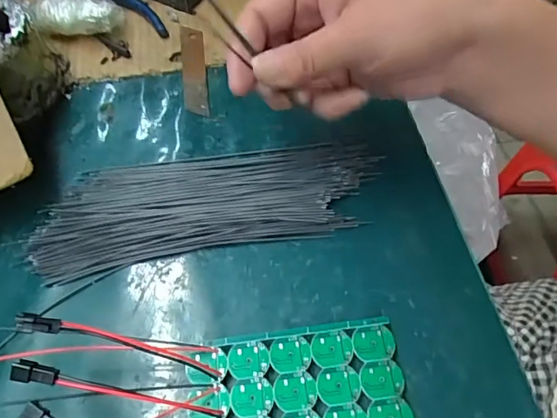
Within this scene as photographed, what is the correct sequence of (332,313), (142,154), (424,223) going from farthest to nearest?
1. (142,154)
2. (424,223)
3. (332,313)

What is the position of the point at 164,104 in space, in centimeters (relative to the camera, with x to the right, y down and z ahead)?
(-8.6, -7.9, 36.2)

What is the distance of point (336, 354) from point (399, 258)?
0.073 metres

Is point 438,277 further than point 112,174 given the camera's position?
No

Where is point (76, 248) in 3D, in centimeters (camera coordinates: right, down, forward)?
(-12.4, 2.4, 29.7)

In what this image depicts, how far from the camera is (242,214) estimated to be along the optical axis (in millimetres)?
305

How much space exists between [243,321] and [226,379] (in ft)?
0.115

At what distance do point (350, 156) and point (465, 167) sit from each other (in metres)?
0.360

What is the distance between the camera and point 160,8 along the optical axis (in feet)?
1.357

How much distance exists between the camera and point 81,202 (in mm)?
316

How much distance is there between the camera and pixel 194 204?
31.3 centimetres

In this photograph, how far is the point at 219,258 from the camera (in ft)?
0.963

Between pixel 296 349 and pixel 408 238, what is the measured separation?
9.9 cm

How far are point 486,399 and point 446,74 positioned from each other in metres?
0.167

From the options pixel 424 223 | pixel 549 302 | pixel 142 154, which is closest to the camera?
pixel 424 223

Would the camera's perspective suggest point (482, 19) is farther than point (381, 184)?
No

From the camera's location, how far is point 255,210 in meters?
0.306

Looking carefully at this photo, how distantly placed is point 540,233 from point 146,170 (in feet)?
3.378

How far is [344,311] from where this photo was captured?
27.1 cm

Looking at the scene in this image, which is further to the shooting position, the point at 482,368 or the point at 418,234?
the point at 418,234

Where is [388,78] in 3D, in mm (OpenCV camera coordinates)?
(55, -66, 242)

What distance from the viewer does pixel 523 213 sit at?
1.124 meters

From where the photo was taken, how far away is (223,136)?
1.137 feet
